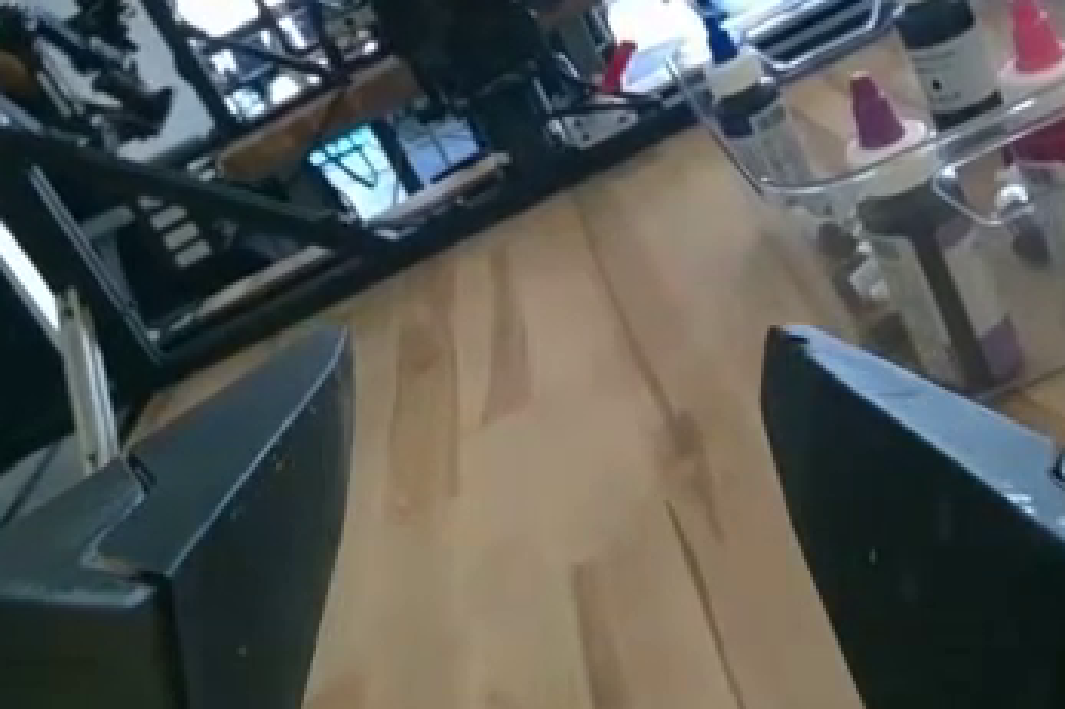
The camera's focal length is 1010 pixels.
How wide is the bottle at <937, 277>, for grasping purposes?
Around 3.0 cm.
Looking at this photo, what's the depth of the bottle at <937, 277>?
Around 34.1 cm.
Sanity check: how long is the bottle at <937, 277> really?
Around 12.2 cm.
